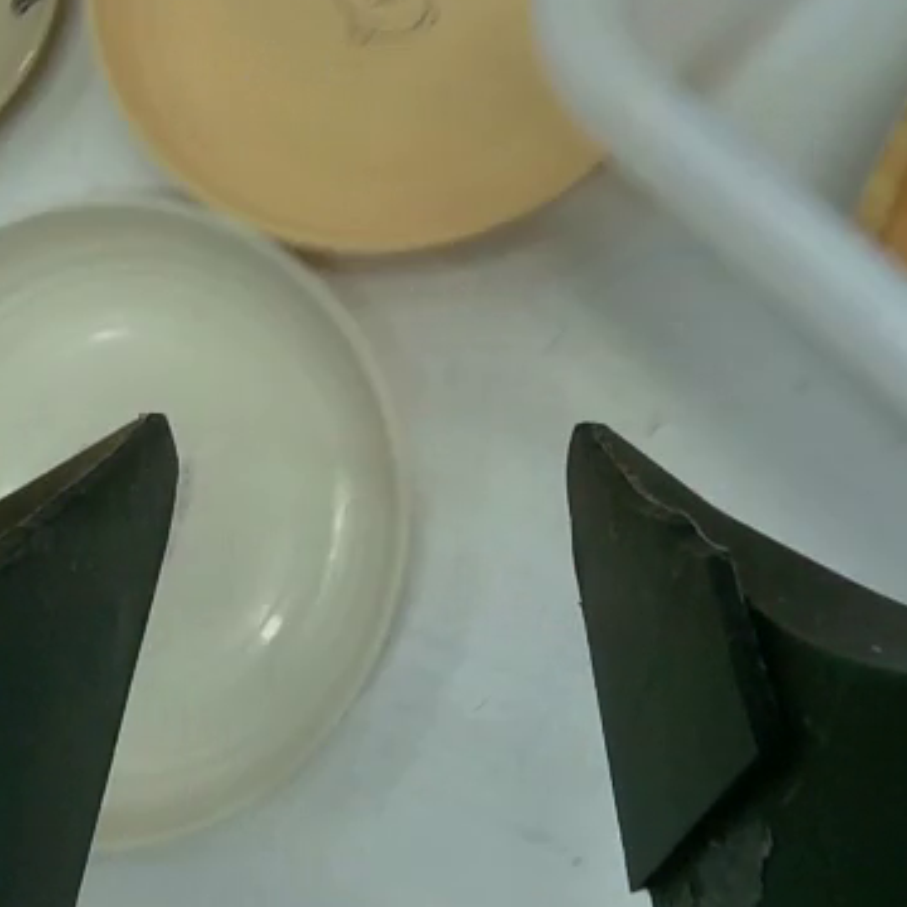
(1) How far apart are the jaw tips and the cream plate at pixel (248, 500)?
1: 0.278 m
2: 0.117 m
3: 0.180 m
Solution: 3
